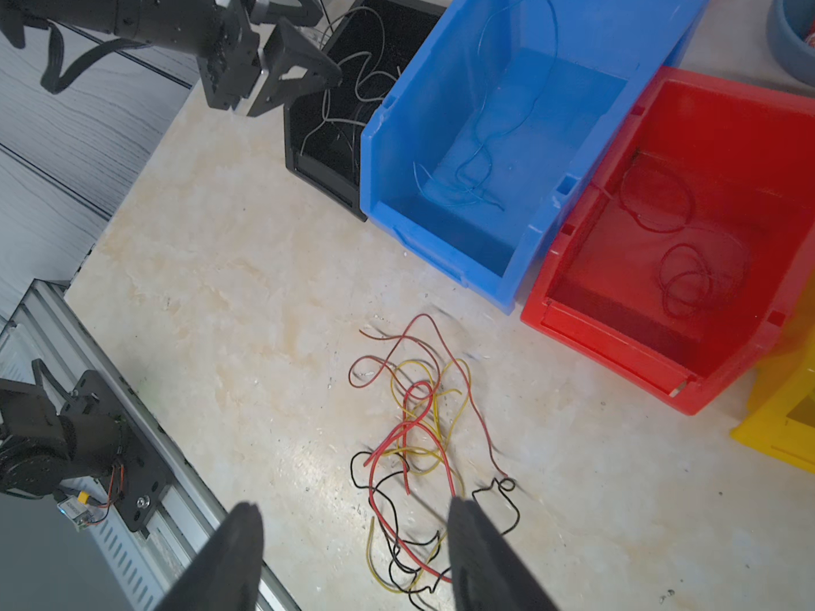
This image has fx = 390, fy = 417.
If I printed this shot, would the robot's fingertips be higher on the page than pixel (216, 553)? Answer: Yes.
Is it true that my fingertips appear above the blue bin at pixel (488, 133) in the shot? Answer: No.
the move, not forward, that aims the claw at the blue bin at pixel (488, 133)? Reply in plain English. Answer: You'd go 12.5 centimetres to the right and 4.4 centimetres up.
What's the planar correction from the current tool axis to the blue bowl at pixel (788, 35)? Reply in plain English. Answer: The move is 29.8 centimetres to the right and 11.4 centimetres up.
